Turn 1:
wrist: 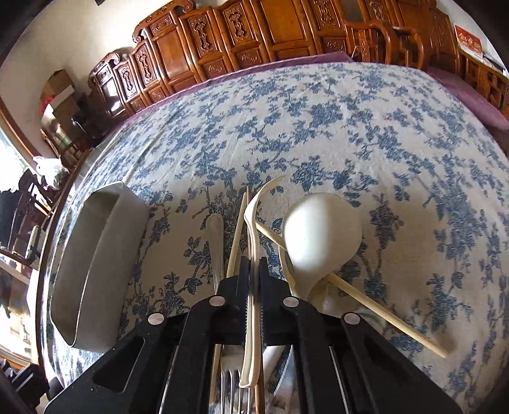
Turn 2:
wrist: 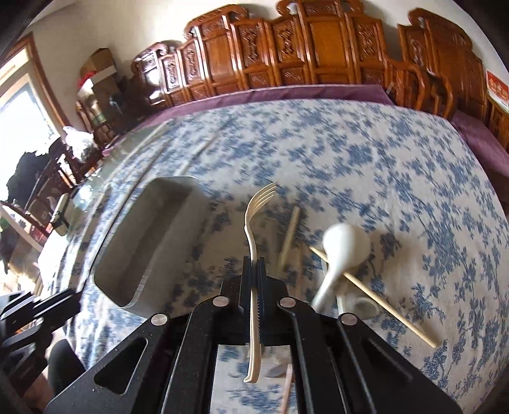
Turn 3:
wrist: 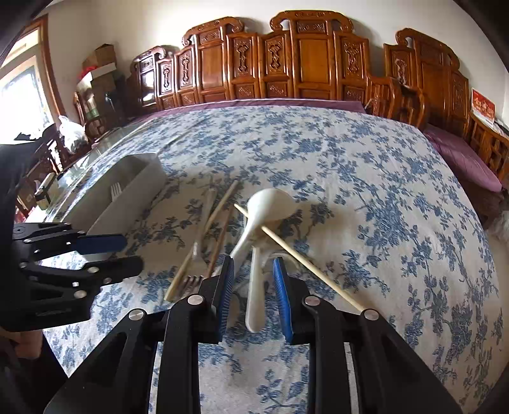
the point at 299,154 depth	13.0 inches.
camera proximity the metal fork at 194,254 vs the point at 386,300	The point at 386,300.
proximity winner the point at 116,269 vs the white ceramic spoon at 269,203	The point at 116,269.
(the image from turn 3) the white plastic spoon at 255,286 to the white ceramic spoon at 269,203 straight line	3.6 inches.
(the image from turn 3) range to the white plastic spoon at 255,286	6.0 inches.
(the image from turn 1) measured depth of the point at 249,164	8.6 inches.
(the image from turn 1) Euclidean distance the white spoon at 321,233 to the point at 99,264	7.9 inches.
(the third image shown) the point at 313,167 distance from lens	11.7 inches.
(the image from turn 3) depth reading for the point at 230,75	42.6 inches.
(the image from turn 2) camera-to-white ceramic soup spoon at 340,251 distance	7.0 inches.
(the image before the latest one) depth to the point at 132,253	11.0 inches.
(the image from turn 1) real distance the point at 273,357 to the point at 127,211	7.9 inches.
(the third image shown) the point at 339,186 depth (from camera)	10.2 inches.
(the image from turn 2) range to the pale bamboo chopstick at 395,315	5.4 inches.
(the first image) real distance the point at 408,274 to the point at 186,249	7.7 inches.
